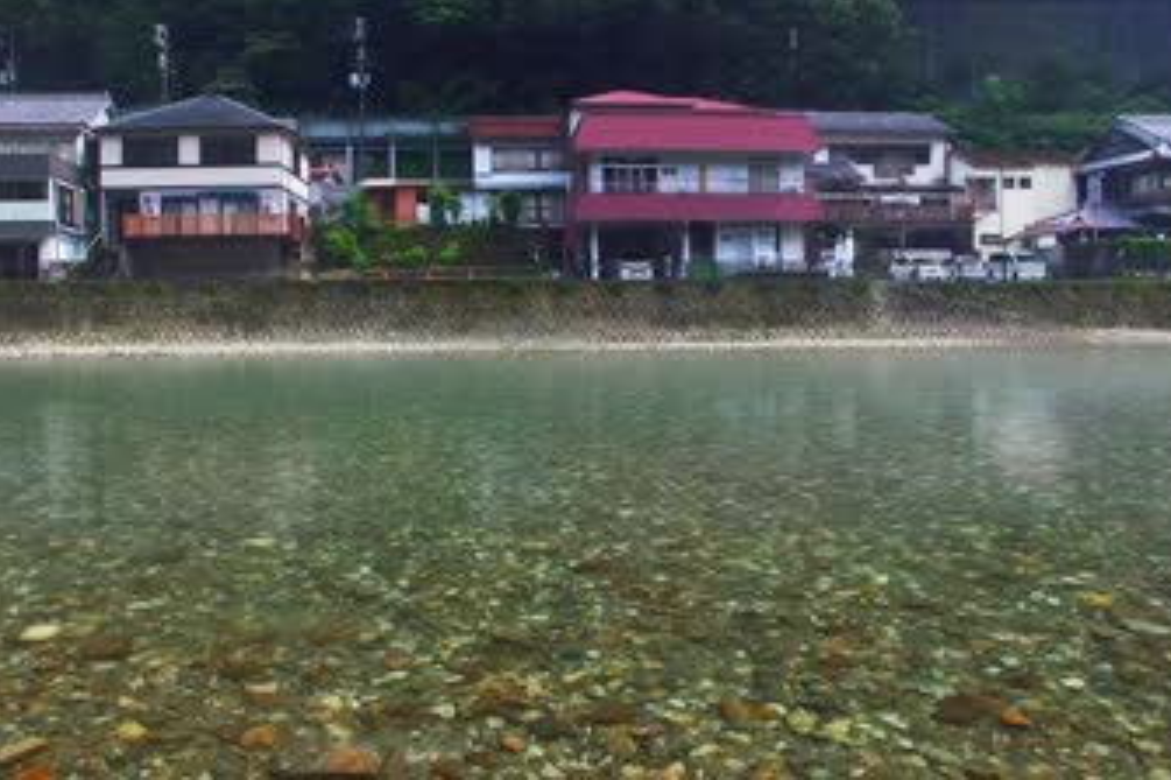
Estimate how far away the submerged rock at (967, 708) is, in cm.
602.0
